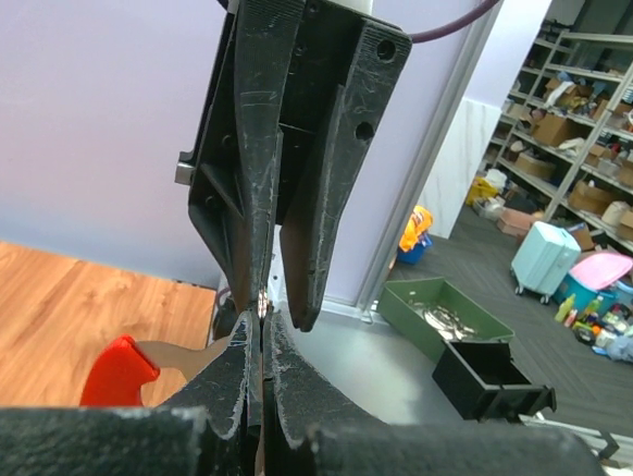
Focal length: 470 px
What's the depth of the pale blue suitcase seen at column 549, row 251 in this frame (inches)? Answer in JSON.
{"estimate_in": 132.4}
